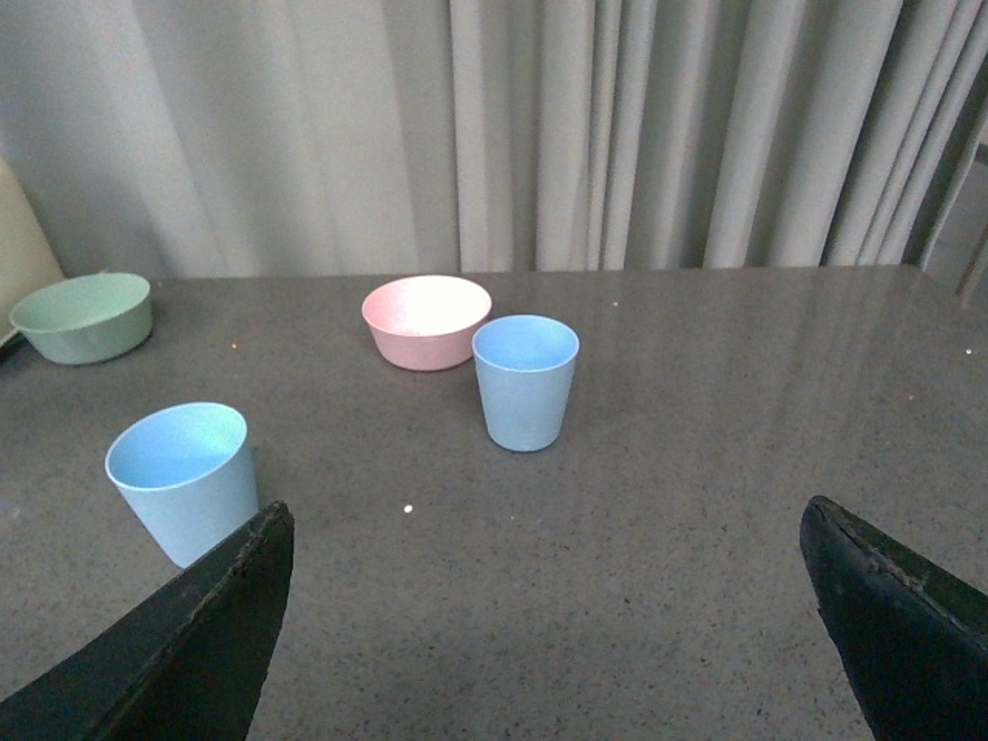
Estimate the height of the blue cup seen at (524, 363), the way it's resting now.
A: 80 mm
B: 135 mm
A

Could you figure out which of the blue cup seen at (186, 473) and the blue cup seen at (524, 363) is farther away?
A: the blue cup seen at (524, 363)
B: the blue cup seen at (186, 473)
A

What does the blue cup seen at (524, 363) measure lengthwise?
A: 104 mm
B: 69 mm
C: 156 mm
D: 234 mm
A

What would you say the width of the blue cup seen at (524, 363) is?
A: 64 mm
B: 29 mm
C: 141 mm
A

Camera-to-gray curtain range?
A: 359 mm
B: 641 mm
B

